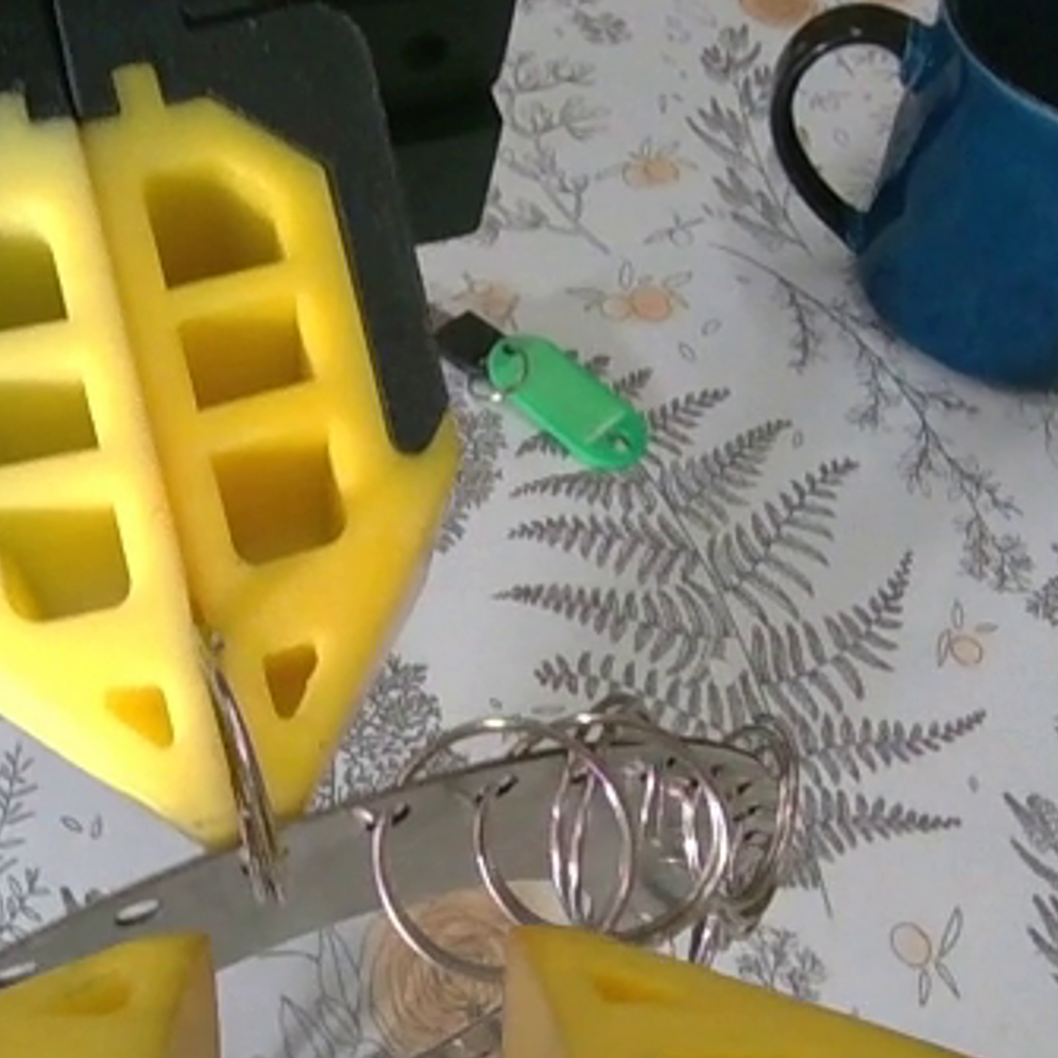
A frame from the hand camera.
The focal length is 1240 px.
The actual length of the green-headed key is close to 65 millimetres.
